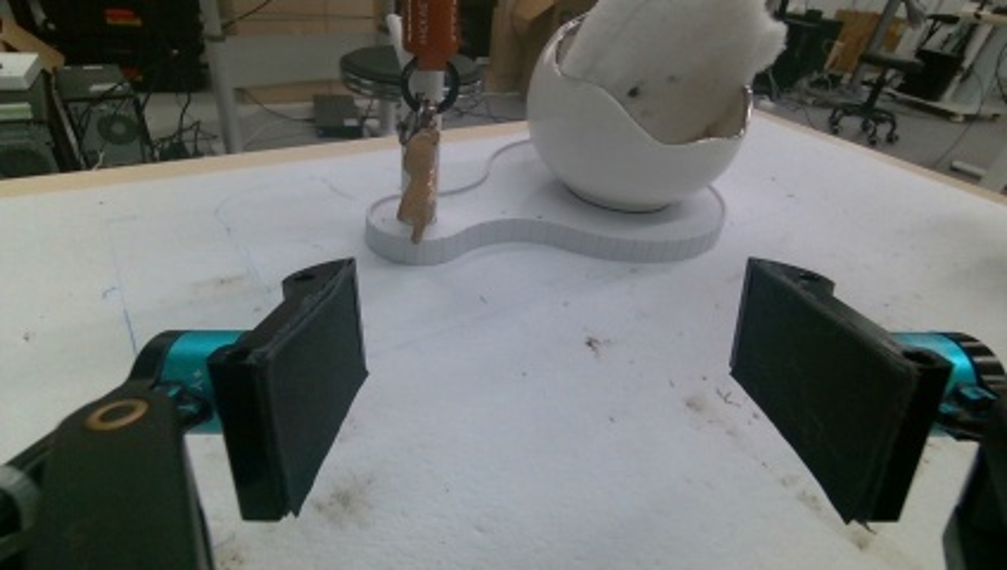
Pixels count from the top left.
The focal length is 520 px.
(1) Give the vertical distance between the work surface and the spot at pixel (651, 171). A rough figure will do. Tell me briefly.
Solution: Its height is 54 millimetres.
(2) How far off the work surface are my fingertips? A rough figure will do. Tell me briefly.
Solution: The tips are 81 millimetres up.
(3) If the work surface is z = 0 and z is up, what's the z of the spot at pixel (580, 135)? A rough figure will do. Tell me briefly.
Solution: It's 64 millimetres up.
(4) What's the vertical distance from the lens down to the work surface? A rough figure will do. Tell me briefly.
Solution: The camera is at 146 millimetres.
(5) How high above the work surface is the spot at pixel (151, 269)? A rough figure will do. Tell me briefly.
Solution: Its height is 0 millimetres.
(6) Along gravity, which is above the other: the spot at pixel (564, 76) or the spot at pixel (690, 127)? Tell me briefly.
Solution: It's the spot at pixel (564, 76).
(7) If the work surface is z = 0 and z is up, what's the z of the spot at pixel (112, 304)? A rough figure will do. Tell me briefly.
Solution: Its height is 0 millimetres.
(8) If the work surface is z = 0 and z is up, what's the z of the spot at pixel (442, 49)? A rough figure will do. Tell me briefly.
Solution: Its height is 105 millimetres.
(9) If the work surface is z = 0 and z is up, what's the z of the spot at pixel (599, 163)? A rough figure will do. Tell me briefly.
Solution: Its height is 52 millimetres.
